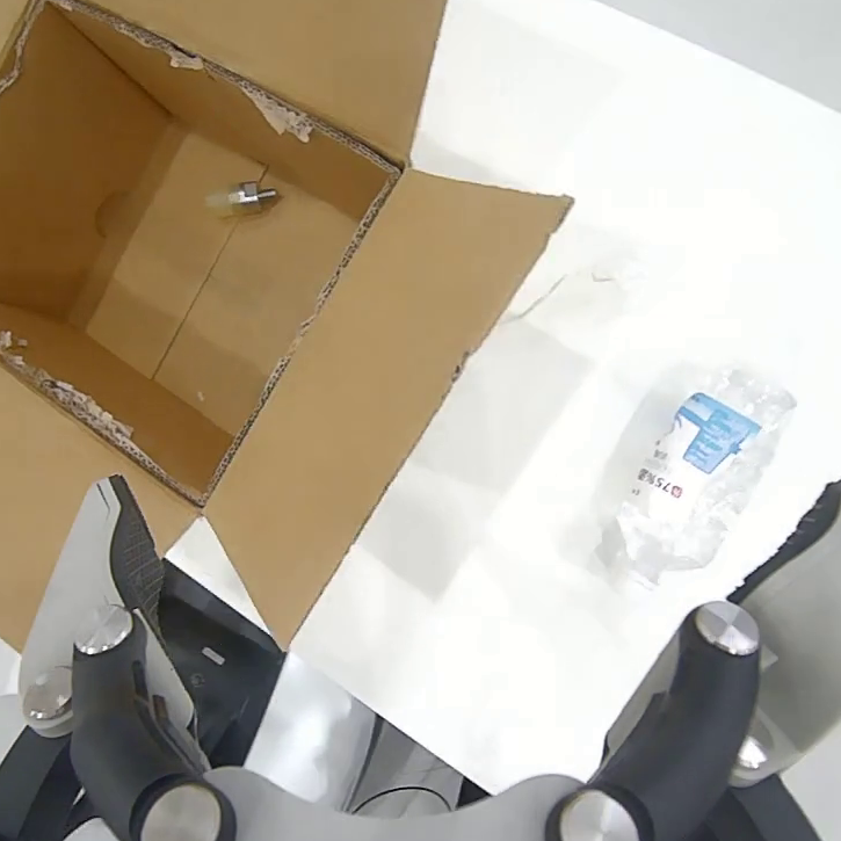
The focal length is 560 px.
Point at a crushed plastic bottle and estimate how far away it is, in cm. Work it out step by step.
Position in the image: (698, 477)
Endpoints: (641, 576), (755, 377)
Span in the image = √((755 - 641)² + (576 - 377)²) = 229 px
Actual span ≈ 16.3 cm
Depth = focal length × actual span / span in the image = 560 × 16.3 / 229 = 39.9 cm
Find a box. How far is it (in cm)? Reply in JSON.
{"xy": [234, 9], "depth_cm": 30.7}
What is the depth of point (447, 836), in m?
0.059
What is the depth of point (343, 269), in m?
0.320
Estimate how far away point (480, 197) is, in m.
0.263
